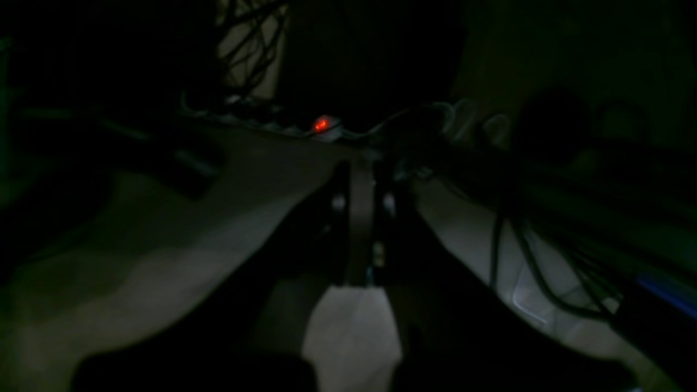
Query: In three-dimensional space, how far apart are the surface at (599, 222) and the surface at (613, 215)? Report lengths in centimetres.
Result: Measured point to point, the surface at (599, 222) and the surface at (613, 215) are 1.0 centimeters apart.
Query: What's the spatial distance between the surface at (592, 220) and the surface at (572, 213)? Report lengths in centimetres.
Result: The 3D distance between the surface at (592, 220) and the surface at (572, 213) comes to 1.5 centimeters.
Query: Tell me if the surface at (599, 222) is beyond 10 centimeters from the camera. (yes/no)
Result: Yes.
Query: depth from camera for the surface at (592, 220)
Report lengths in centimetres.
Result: Looking through the camera, the surface at (592, 220) is about 23.8 centimeters away.
